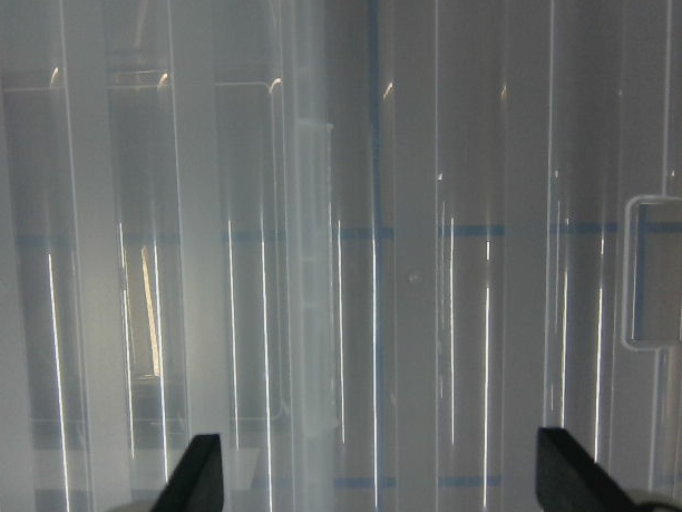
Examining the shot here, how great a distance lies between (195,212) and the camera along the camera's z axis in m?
0.470

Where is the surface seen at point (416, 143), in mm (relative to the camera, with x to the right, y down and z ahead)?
(68, -101, 468)

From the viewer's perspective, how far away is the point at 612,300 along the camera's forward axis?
1.578 feet

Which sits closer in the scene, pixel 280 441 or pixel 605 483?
pixel 605 483

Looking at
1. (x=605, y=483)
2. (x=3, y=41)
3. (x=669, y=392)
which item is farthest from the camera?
(x=669, y=392)

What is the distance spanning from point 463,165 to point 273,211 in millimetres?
176

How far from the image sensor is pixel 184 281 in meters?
0.476

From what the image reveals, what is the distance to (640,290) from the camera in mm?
480

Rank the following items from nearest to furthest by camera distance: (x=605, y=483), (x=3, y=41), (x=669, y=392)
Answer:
(x=605, y=483) → (x=3, y=41) → (x=669, y=392)

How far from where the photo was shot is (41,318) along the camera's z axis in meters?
0.477

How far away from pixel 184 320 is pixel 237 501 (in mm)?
182

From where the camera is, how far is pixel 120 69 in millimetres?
456

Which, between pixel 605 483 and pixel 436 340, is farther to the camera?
pixel 436 340

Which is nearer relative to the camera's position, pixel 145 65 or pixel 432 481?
pixel 145 65

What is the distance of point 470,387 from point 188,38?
16.05 inches

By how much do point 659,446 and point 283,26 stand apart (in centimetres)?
52.1

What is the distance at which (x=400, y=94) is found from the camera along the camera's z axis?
1.520 feet

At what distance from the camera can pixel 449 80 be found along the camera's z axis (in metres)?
0.462

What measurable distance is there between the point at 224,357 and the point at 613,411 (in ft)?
1.215

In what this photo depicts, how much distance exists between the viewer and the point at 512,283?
480 mm

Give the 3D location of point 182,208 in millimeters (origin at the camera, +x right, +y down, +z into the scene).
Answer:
(-144, -43, 469)

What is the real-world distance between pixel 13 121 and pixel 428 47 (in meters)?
0.375

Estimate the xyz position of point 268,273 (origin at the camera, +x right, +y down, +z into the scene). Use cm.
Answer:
(-6.7, 1.6, 47.5)
